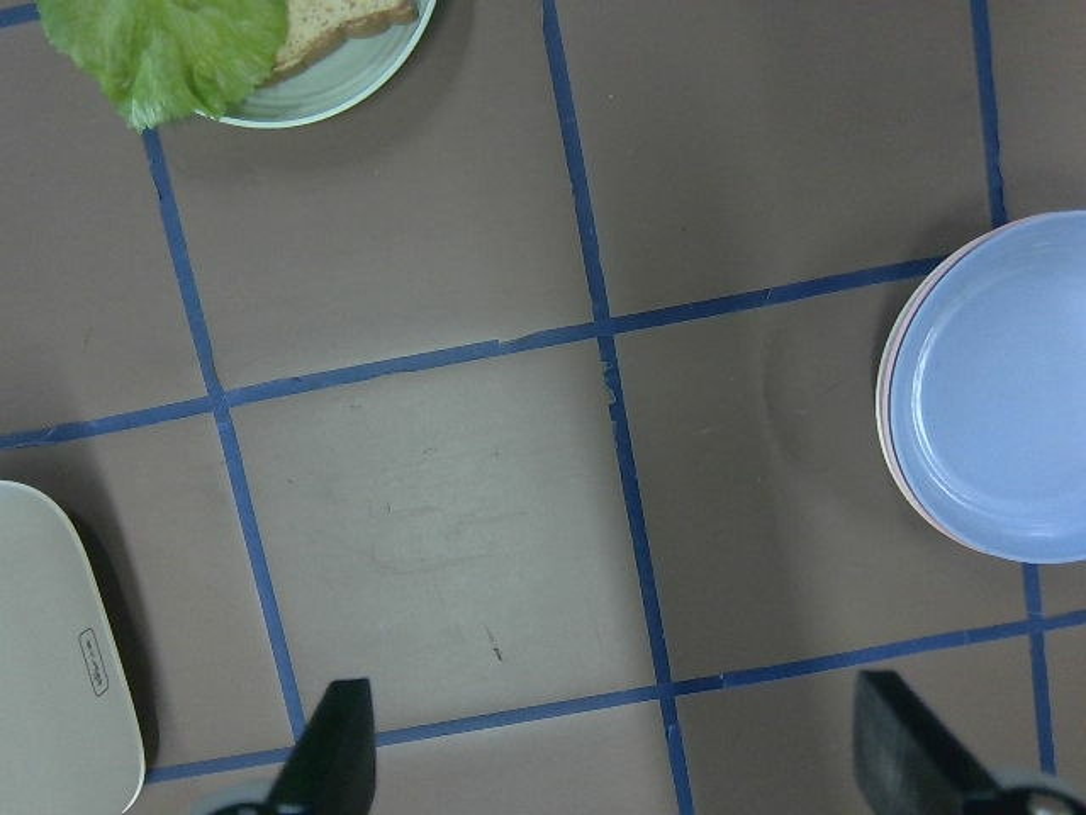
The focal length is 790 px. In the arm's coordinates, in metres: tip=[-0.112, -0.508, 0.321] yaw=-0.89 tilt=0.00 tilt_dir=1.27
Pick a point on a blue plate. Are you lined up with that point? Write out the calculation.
Blue plate: pixel (990, 365)
Going straight down, the gripper lands at: (572, 444)
Offset right in the image ≈ 0.250 m
Offset up in the image ≈ 0.043 m
Image right, in the arm's axes = (cos(yaw), sin(yaw)) = (cos(-0.89), sin(-0.89)) = (0.629, -0.777)
Image up, in the arm's axes = (-sin(yaw), cos(yaw)) = (0.777, 0.629)
Move = offset right × image right + offset up × image up = 0.250 × (0.629, -0.777) + 0.043 × (0.777, 0.629) = (0.191, -0.167) m
Goal = tip + move = (-0.112, -0.508) + (0.191, -0.167) = (0.079, -0.675) m
Length of the move = √(0.191² + (-0.167)²) = 0.254 m
Lined up (within 0.02 m)? 0.254 ≥ 0.02, so no
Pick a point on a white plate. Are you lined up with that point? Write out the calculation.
White plate: pixel (363, 63)
Going straight down, the gripper lands at: (572, 444)
Offset right in the image ≈ -0.115 m
Offset up in the image ≈ 0.226 m
Image right, in the arm's axes = (cos(yaw), sin(yaw)) = (cos(-0.89), sin(-0.89)) = (0.629, -0.777)
Image up, in the arm's axes = (-sin(yaw), cos(yaw)) = (0.777, 0.629)
Move = offset right × image right + offset up × image up = -0.115 × (0.629, -0.777) + 0.226 × (0.777, 0.629) = (0.103, 0.232) m
Goal = tip + move = (-0.112, -0.508) + (0.103, 0.232) = (-0.009, -0.276) m
Length of the move = √(0.103² + 0.232²) = 0.254 m
Lined up (within 0.02 m)? 0.254 ≥ 0.02, so no
